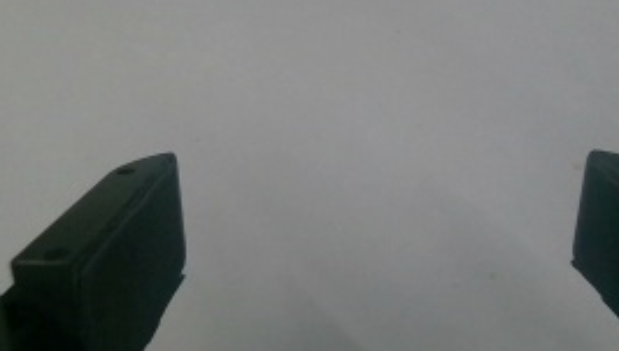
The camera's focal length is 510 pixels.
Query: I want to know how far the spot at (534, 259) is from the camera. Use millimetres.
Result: That's 163 millimetres.
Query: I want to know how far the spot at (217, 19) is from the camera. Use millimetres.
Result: That's 206 millimetres.
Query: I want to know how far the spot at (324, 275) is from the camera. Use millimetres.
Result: That's 153 millimetres.
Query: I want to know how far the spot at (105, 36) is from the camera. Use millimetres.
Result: That's 195 millimetres.
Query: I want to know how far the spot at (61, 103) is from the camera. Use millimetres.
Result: That's 177 millimetres.
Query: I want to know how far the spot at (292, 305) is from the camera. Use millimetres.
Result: That's 147 millimetres.
